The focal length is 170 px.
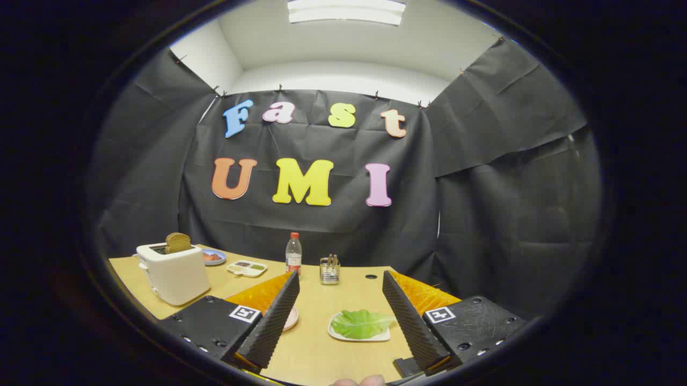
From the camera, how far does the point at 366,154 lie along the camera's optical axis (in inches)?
43.30

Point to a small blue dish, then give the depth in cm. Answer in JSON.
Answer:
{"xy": [213, 256], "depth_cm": 60.9}

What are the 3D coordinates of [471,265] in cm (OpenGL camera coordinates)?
(65.1, -42.7, -66.4)

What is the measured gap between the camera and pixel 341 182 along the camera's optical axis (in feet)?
3.478

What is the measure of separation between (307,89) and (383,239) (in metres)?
1.457

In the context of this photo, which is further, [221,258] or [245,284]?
[221,258]

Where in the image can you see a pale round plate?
(291, 318)

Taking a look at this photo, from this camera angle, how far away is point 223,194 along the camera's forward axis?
2.985ft

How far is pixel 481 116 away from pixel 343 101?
0.984 metres

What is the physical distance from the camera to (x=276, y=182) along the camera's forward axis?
39.22 inches

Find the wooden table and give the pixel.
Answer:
(312,349)

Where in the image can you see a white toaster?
(173,273)

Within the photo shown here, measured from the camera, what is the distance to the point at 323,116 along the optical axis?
1.099 m

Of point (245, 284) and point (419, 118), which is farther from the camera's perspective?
point (419, 118)

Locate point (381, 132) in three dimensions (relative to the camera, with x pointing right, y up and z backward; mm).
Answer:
(233, 510, -1125)

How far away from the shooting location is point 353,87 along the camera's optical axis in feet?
3.983

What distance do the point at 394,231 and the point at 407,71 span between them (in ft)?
6.486

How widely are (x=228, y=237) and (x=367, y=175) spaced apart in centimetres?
101.3

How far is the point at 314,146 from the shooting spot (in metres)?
1.064

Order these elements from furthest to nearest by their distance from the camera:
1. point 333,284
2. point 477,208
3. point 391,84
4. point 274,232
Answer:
point 391,84 > point 274,232 > point 477,208 > point 333,284

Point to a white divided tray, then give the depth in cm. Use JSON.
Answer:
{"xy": [247, 268], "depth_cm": 61.0}

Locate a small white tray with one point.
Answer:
[378,338]

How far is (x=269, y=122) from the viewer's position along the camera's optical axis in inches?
40.69
